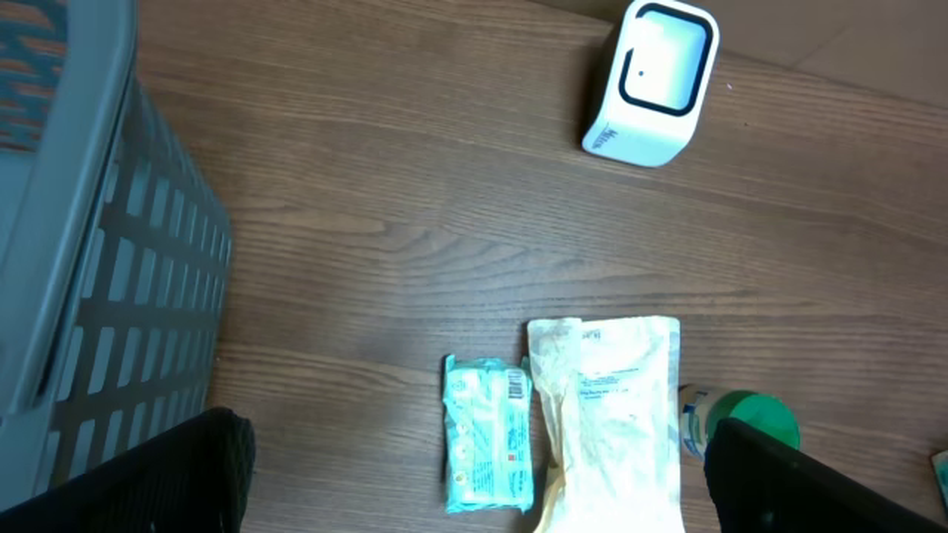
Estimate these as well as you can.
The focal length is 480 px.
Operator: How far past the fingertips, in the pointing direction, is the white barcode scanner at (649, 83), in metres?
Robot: 0.374 m
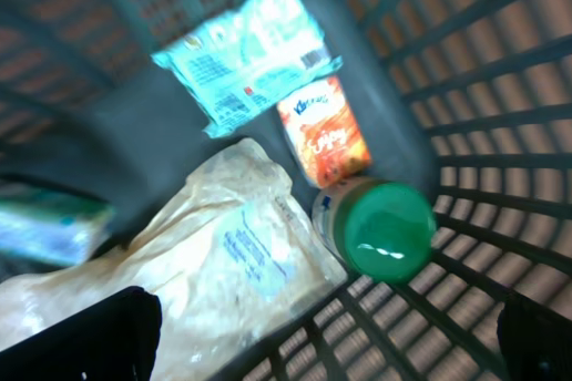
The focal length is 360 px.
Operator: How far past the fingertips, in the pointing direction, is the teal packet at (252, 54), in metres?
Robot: 0.207 m
